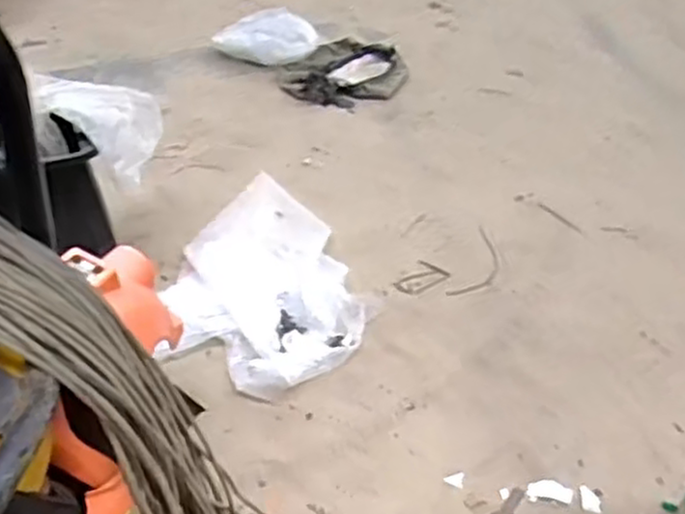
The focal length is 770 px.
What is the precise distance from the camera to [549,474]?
972mm

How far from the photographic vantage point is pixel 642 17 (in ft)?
6.28

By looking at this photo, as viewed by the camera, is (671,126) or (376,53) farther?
(376,53)

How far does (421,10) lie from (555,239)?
106.9 centimetres

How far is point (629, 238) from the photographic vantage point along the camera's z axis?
4.221ft

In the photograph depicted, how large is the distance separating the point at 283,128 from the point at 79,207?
0.64 meters

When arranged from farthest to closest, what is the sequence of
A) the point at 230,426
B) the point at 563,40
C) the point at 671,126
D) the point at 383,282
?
the point at 563,40 > the point at 671,126 > the point at 383,282 > the point at 230,426

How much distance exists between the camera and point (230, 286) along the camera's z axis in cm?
125.6

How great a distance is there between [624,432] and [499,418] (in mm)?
156

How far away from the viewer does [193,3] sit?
2.44 metres

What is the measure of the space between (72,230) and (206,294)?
235 mm

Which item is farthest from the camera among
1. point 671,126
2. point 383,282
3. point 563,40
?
point 563,40

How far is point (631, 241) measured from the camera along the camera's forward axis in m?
1.28

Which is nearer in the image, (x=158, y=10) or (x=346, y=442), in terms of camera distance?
(x=346, y=442)

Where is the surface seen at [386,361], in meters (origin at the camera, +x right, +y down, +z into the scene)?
(0.066, 0.155, 1.141)

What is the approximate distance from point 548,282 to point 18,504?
3.139ft

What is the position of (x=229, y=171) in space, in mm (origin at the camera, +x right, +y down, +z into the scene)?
(-238, -180, 1604)

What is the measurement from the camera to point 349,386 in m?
1.10

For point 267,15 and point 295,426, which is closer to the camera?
point 295,426

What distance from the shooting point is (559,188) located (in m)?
1.40

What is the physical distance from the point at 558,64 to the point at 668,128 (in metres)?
0.36

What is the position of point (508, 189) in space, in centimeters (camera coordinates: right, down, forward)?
(30.6, -12.4, 143.0)

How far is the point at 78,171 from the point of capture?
115.1 cm
